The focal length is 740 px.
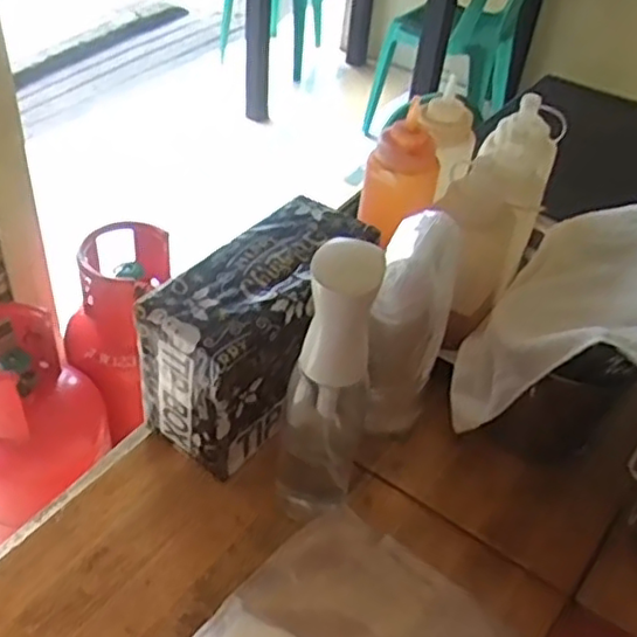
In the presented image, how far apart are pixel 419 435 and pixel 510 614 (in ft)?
0.622

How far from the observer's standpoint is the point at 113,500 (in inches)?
26.68

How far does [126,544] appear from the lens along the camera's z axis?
0.643 m

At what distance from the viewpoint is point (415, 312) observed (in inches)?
26.13

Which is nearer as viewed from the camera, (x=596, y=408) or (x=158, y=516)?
(x=158, y=516)

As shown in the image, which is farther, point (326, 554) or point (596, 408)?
point (596, 408)

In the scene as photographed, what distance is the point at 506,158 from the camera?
0.813 m

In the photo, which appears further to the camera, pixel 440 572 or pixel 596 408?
pixel 596 408

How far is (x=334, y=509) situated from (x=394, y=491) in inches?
2.47

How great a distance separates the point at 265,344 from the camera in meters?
0.635

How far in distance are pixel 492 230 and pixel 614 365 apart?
8.25 inches

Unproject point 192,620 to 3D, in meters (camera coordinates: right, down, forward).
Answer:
(-0.106, 0.255, 0.593)

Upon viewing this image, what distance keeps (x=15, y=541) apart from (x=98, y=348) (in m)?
0.881

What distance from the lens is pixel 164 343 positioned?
62.4 cm

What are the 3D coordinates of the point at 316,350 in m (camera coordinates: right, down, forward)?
(-0.003, 0.024, 0.548)

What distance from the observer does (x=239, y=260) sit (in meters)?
0.690

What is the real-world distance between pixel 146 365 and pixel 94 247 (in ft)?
3.095

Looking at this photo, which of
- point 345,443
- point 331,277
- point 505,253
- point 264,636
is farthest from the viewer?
point 505,253

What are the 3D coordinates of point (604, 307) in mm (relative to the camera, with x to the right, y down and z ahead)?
(263, -7, 739)

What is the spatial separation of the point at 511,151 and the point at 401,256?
0.776 feet

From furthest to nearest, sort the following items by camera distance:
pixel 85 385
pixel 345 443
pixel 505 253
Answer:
pixel 85 385 > pixel 505 253 > pixel 345 443

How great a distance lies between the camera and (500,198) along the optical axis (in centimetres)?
79.9

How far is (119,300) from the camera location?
1.444 meters
